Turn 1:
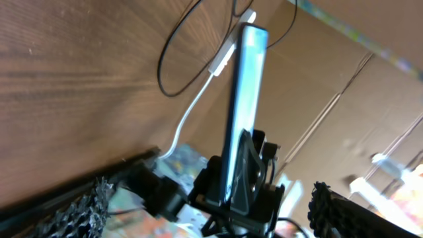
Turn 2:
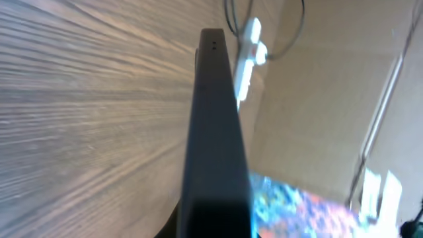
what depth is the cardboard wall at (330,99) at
84.0 centimeters.
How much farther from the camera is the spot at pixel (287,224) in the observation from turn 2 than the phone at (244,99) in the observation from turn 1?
79.8 centimeters.
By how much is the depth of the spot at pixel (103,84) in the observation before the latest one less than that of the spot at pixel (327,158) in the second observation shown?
58.8 centimeters.
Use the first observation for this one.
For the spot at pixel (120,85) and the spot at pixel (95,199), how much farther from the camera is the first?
23.0 centimeters.
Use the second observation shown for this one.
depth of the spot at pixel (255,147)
99.4 centimeters.
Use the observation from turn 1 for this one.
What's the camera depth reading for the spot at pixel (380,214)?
91.1 centimeters.
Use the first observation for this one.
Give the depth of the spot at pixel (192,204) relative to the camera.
24.8 centimeters.
